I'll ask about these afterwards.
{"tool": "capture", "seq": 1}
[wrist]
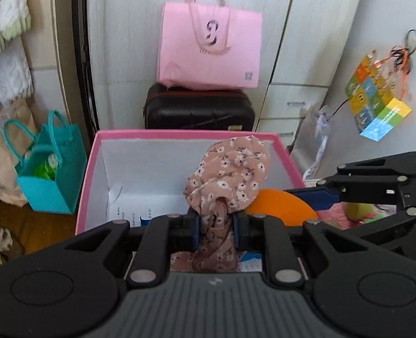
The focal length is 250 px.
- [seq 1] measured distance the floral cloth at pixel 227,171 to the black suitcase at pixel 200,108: 63.2 centimeters.
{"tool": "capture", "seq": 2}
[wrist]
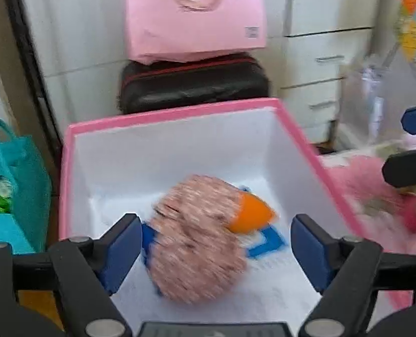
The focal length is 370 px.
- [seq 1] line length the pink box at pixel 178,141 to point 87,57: 72.3 centimeters.
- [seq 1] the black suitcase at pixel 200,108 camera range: 73.9 centimeters.
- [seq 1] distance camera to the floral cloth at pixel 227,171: 13.5 centimeters.
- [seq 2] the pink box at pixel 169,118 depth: 34.3 centimeters.
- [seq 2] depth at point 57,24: 81.8 centimeters.
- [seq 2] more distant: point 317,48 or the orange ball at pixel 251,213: Point 317,48.
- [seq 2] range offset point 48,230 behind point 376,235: 68.3 centimeters.
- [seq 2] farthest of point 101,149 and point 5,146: Point 5,146.
